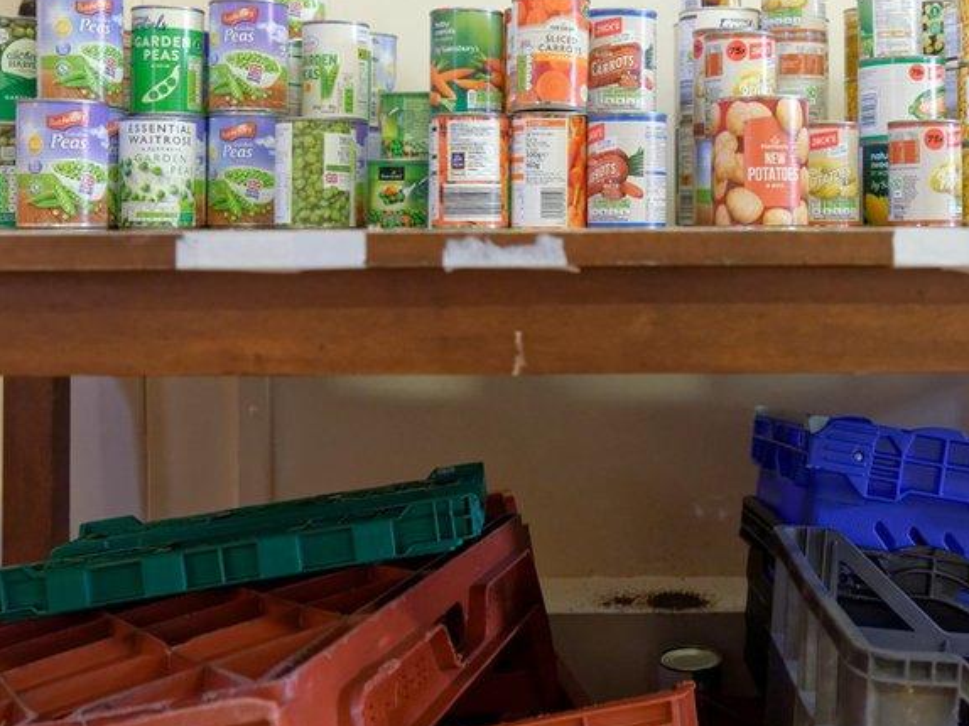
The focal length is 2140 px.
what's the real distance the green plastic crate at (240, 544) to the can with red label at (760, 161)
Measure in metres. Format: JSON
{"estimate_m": 0.59}

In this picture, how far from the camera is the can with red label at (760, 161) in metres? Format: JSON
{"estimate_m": 1.90}

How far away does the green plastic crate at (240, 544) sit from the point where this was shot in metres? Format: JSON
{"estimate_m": 1.95}

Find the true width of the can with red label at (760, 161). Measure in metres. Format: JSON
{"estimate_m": 0.08}

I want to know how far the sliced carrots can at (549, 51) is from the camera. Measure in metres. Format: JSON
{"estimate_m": 1.93}

